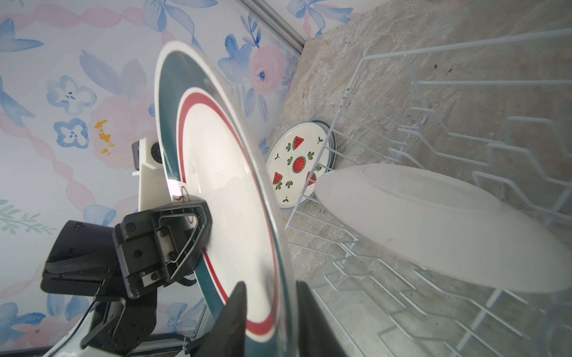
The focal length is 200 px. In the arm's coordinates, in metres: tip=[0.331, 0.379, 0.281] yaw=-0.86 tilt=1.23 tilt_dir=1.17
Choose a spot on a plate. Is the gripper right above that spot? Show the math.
Plate: at (430, 216)
Spot straight below the gripper: (444, 299)
Gap right in the picture ≈ 0.049 m (measured in the arm's xy plane; from this camera angle, the point appears left of the landing spot)
Gap up in the picture ≈ 0.046 m
Picture right, in the arm's axes = (cos(yaw), sin(yaw)) = (cos(-0.86), sin(-0.86)) = (0.652, -0.758)
Picture up, in the arm's axes = (-sin(yaw), cos(yaw)) = (0.758, 0.652)
Move = gap right × picture right + gap up × picture up = 0.049 × (0.652, -0.758) + 0.046 × (0.758, 0.652) = (0.067, -0.007) m
Goal = tip + move = (0.331, 0.379) + (0.067, -0.007) = (0.398, 0.372) m
Length of the move = √(0.067² + (-0.007)²) = 0.067 m
Lined up (within 0.02 m)? 0.067 ≥ 0.02, so no
